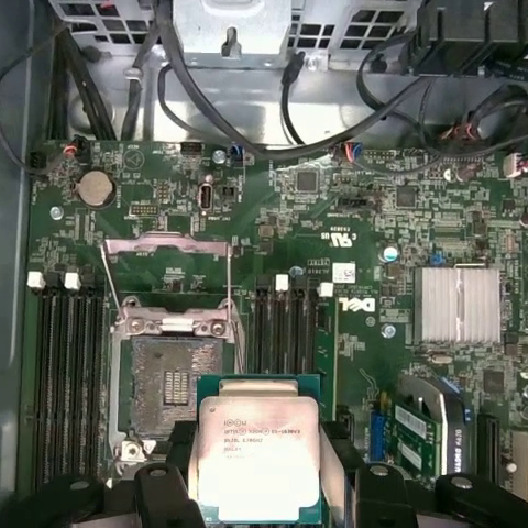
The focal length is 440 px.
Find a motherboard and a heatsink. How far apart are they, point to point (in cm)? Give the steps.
Motherboard: at (186, 261), depth ≈ 25.3 cm
Heatsink: at (458, 299), depth ≈ 24.1 cm
Offset in the image plane ≈ 15.3 cm
Depth offset = 25.3 − 24.1 = 1.2 cm
Straight-line distance = √(offset in the image plane² + depth offset²) = √(15.3² + 1.2²) = 15.3 cm
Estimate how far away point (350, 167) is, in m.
0.256
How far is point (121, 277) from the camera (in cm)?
25.3
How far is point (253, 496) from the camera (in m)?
0.153
